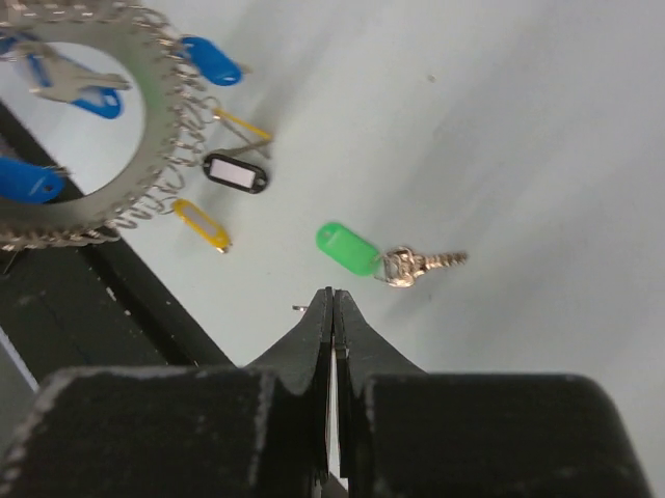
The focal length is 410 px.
Q: how far away is point (623, 252) from the camera in this shot
I need it in millimeters.
A: Roughly 229 mm
Q: Measure how far point (310, 319) and point (513, 328) are from each other. I need it in millimeters.
A: Roughly 178 mm
Q: Which is the closer of the two, point (517, 95) or point (310, 319)?
A: Point (310, 319)
Q: Compare the depth of point (192, 319) and point (368, 129); which is closer to the camera?
A: Point (368, 129)
